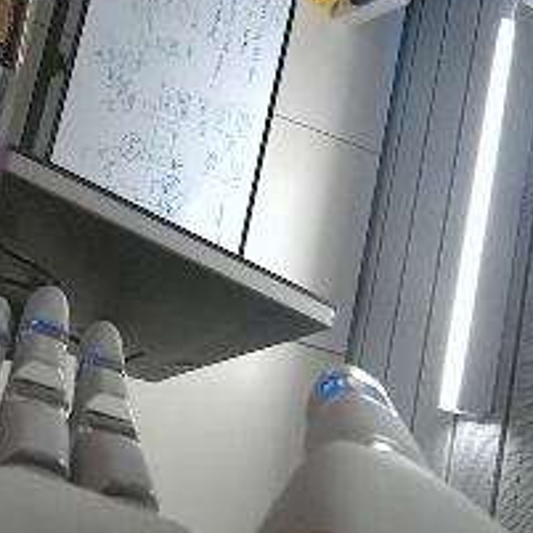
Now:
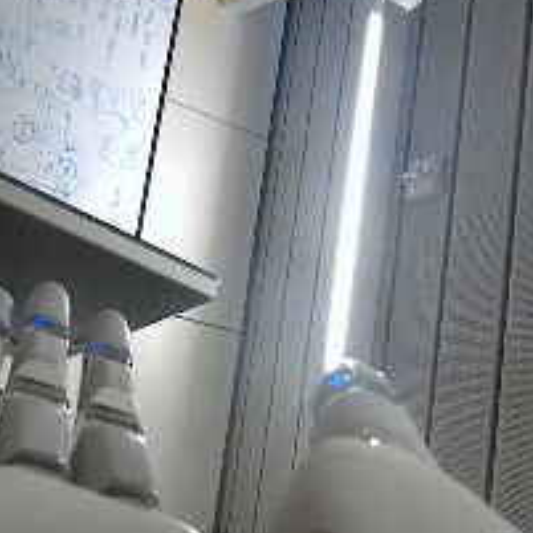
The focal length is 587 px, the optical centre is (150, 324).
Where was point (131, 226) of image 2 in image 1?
[234, 244]
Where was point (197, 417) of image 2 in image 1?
[295, 442]
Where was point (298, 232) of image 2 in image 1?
[411, 253]
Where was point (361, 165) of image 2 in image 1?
[488, 183]
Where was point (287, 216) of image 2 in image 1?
[400, 235]
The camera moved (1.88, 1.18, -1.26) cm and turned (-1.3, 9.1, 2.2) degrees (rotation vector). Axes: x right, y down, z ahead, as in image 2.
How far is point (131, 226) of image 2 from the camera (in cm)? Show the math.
Match in image 1: (234, 244)
Lens distortion: small, but non-square pixels can throw off triangulation
Depth ≈ 216.9 cm
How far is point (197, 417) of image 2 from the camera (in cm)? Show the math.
Match in image 1: (295, 442)
Lens distortion: small, but non-square pixels can throw off triangulation
Depth ≈ 251.7 cm
